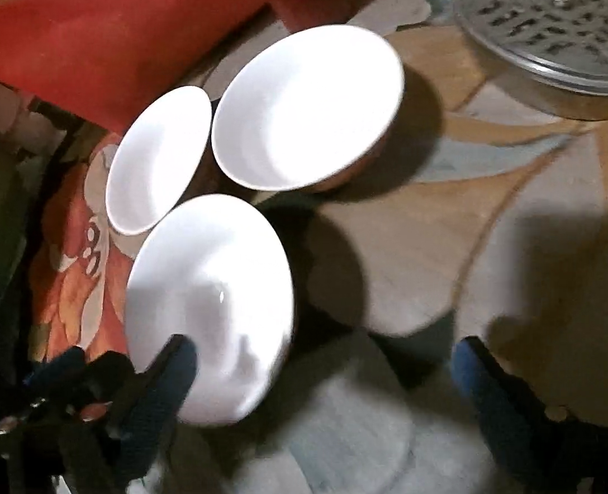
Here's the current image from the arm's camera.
Are the camera and the surface at (186,346) more than 8 inches apart? Answer yes or no.
Answer: No
Where along the depth axis is the surface at (179,260), counting from the camera? Use a full sentence.
Answer: The camera's distance to the surface at (179,260) comes out to 7.5 inches.
With the surface at (554,262) as zero, what's the depth of the surface at (285,466)? Use a full sentence.
Answer: Along the optical axis, the surface at (285,466) is offset behind the surface at (554,262) by 1.3 inches.
Would you say the surface at (94,354) lies more than 20 inches from where the camera is? Answer yes or no.
Answer: No
